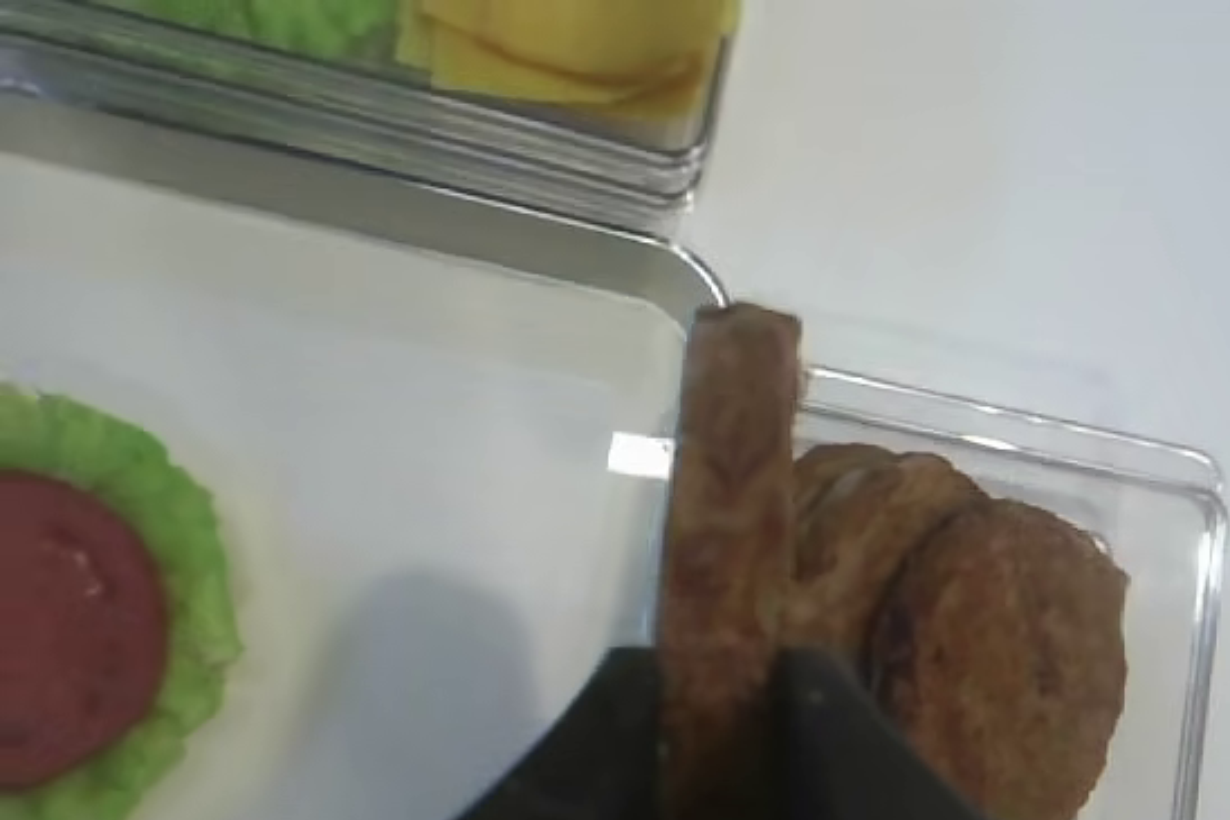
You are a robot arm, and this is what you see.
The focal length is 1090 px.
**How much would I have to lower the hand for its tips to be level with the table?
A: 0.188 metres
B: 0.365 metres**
A

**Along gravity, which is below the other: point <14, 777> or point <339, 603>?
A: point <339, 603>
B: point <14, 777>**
A

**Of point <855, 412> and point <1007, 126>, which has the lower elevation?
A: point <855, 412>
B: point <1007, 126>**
B

